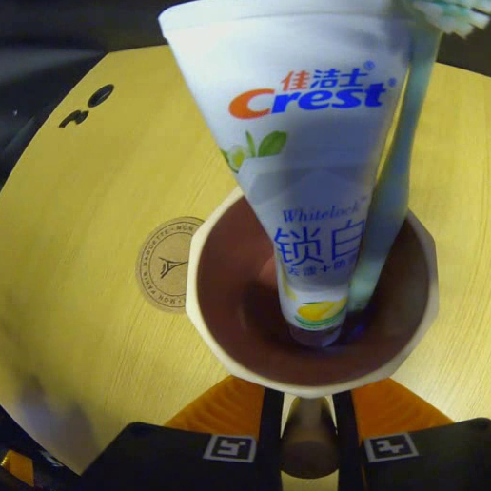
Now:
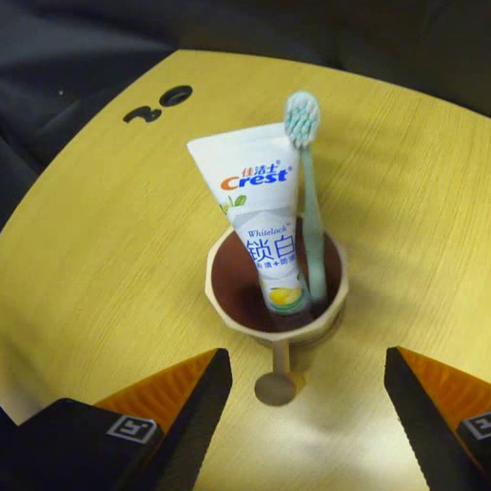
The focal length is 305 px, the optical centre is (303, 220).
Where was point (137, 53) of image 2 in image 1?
[73, 63]
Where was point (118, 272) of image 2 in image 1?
[57, 257]
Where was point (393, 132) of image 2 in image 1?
hidden
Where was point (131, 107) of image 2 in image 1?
[67, 113]
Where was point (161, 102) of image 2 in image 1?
[89, 103]
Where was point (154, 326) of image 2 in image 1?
[82, 299]
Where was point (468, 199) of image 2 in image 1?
hidden
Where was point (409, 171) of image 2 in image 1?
hidden
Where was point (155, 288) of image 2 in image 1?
[81, 266]
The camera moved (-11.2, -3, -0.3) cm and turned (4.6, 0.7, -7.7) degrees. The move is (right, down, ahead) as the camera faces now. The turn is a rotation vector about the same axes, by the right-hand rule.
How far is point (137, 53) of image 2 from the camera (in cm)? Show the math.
Match in image 1: (73, 63)
Lens distortion: too large to triangulate
Depth ≈ 45.0 cm
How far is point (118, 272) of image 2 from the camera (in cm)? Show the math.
Match in image 1: (57, 257)
Lens distortion: too large to triangulate
Depth ≈ 27.6 cm
